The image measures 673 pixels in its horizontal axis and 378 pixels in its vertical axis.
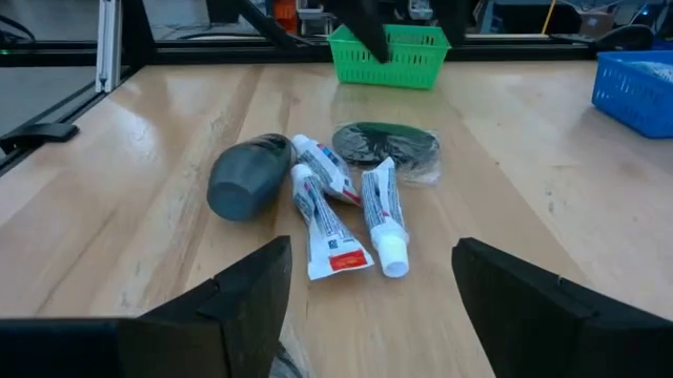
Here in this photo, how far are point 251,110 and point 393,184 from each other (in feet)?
0.702

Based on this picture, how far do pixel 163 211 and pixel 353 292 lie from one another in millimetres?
147

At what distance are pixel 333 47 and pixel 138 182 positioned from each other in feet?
0.902

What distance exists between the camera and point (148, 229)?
0.225 metres

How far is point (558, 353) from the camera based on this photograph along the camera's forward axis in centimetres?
6.2

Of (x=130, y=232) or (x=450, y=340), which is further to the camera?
(x=130, y=232)

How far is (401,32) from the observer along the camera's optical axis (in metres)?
0.481

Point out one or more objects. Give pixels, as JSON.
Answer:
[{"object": "green tray", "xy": [389, 55]}]

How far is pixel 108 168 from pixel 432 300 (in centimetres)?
27.4

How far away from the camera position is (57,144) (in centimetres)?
31.5

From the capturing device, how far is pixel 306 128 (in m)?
0.345

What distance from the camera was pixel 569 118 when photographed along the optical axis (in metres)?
0.370

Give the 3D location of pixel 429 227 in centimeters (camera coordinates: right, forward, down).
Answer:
(6.2, 23.0, 2.4)

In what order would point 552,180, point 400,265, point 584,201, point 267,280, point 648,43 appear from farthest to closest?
point 648,43
point 552,180
point 584,201
point 400,265
point 267,280

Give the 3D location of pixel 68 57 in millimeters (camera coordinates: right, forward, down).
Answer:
(-392, 493, -197)

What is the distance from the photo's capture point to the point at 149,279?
193 millimetres

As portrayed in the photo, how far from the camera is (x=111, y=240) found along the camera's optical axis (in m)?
0.217

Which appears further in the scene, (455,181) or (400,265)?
(455,181)
